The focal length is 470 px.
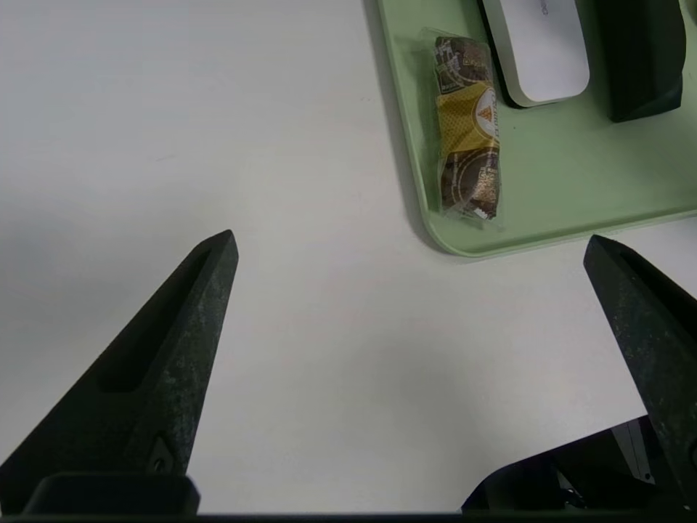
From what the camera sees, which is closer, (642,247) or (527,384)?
(527,384)

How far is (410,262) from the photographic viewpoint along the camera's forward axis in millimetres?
305

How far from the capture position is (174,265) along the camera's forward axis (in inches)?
10.68

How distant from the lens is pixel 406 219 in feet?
1.007

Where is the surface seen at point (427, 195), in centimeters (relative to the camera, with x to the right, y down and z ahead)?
(5.3, -4.4, 30.9)

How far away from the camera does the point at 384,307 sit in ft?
0.978

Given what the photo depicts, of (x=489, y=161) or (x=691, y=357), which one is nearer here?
(x=691, y=357)

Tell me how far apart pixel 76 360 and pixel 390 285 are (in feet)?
0.595

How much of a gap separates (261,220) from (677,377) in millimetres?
235

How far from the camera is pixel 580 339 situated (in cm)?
33.0

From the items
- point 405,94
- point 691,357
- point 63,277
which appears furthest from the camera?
point 405,94

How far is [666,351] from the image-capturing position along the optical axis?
8.9cm

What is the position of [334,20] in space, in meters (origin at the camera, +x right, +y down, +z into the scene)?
(-0.009, -0.158, 0.308)

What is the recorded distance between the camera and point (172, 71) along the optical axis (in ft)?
0.923

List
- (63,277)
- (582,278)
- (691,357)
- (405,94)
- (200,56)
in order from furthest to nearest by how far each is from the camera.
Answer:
(582,278) → (405,94) → (200,56) → (63,277) → (691,357)

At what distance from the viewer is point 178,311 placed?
0.096 m

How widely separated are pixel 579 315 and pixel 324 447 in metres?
0.202

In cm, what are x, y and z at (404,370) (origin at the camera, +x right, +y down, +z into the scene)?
(3.6, 7.0, 29.7)

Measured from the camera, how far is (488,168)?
0.281 metres

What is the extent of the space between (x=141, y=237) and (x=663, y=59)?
0.370m

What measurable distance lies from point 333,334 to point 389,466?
9.0 cm

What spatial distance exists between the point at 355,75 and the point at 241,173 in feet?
0.327

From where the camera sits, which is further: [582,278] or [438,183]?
[582,278]
